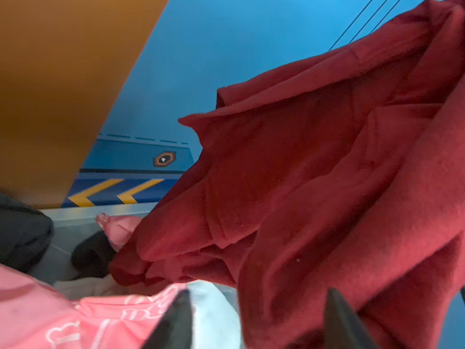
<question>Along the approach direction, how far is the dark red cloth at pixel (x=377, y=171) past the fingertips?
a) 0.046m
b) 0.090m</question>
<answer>b) 0.090m</answer>
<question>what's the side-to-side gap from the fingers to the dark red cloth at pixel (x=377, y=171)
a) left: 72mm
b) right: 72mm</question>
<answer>b) right: 72mm</answer>
